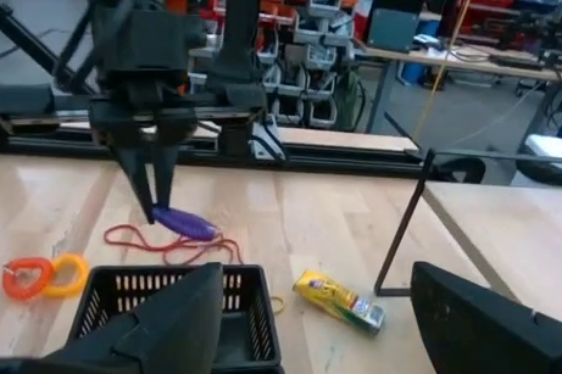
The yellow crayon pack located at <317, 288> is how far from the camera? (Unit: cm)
Close to 40.6 cm.
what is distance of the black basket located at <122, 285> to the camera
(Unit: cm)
Roughly 36.1 cm.
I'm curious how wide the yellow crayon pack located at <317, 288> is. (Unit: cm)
I'd say 3.0 cm.
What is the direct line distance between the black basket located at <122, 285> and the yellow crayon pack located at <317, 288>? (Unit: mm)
I'd say 189 mm.
